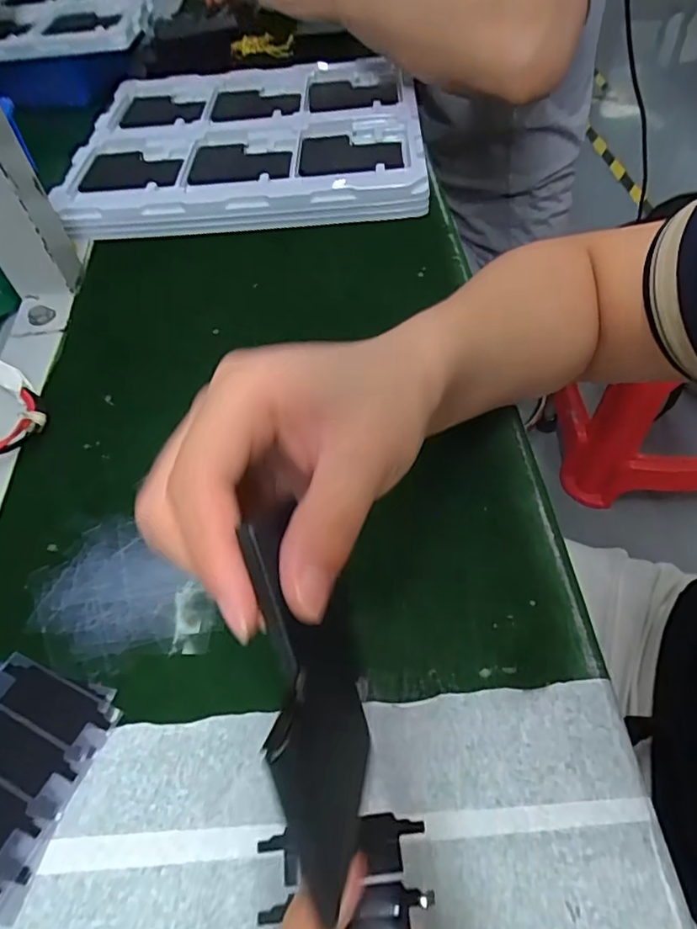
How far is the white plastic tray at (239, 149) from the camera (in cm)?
53.2
